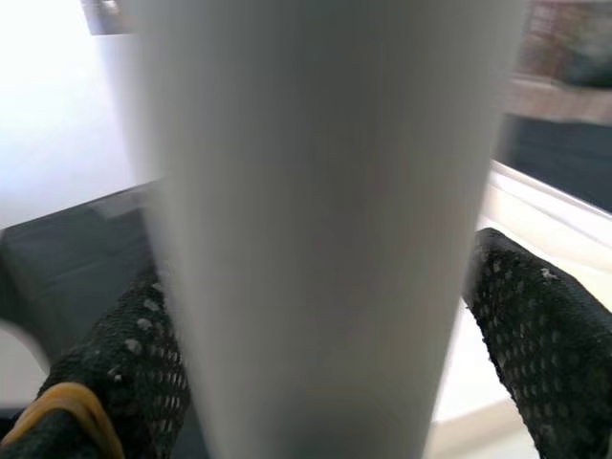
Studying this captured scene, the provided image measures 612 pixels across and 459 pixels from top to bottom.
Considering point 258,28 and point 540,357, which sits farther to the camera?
point 540,357

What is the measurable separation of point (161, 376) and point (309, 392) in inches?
0.99

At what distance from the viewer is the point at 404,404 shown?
0.073 m

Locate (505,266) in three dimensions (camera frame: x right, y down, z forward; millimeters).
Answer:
(41, 8, 78)

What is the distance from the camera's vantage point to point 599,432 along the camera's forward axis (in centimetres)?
5.6

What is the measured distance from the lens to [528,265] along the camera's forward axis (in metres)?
0.074

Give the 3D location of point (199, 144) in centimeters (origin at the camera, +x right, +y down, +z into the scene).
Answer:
(-1.4, -1.1, 5.2)

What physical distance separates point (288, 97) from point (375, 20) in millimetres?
13

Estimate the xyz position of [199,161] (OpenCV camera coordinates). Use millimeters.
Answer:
(-14, -9, 52)

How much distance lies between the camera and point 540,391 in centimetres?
6.5

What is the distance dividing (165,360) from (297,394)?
0.077 feet

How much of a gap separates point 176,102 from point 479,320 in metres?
0.074

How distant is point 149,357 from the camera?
0.062m

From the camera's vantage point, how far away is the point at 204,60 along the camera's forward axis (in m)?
0.047

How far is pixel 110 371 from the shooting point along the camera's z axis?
0.185 ft

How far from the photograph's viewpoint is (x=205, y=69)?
47 mm

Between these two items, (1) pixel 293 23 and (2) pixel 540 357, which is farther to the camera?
(2) pixel 540 357

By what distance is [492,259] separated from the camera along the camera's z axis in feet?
0.264
